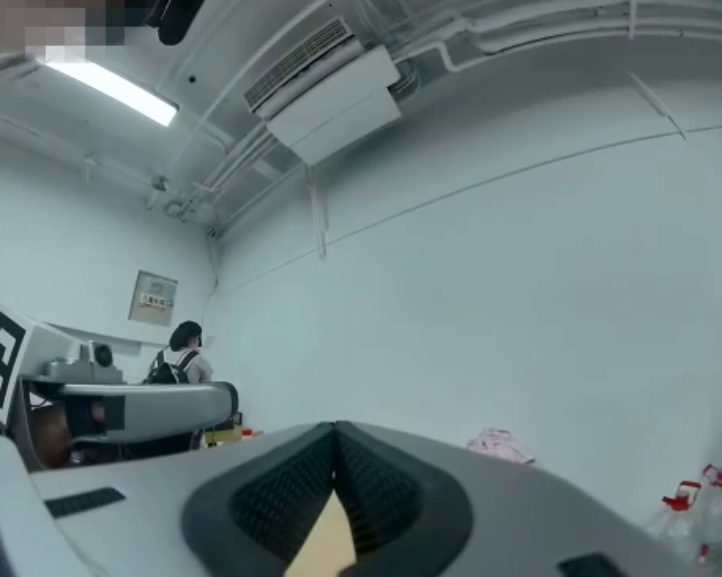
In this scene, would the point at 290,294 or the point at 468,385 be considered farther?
the point at 290,294

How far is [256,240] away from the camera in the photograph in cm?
243.4

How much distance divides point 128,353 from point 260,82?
2755 millimetres

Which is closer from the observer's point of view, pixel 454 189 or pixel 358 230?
pixel 454 189

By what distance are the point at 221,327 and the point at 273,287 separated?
93.9 cm

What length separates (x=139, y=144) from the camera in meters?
1.627

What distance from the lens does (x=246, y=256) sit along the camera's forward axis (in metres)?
2.444

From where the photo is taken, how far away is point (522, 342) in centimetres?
100.9

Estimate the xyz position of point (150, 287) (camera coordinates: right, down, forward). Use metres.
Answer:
(-2.288, -0.033, 2.033)

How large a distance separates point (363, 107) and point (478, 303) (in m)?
1.514

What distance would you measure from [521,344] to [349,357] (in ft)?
3.139

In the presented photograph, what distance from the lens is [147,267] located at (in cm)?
204.2

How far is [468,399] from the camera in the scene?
1.052m

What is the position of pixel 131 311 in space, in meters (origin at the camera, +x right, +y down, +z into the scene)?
(-2.346, 0.214, 1.805)

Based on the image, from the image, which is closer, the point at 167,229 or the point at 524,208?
the point at 524,208

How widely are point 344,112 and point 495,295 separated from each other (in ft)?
5.137

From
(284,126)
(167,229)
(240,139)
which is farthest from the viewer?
(167,229)

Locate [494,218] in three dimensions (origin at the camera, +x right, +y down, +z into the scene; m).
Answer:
(0.742, -0.389, 1.236)

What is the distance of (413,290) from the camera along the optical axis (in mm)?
1371

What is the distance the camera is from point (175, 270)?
7.630 ft

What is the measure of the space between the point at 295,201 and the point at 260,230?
54.3 centimetres

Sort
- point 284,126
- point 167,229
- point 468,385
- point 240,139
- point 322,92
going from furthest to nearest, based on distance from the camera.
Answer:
point 167,229 > point 240,139 > point 284,126 > point 322,92 > point 468,385

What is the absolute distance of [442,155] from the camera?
5.004ft
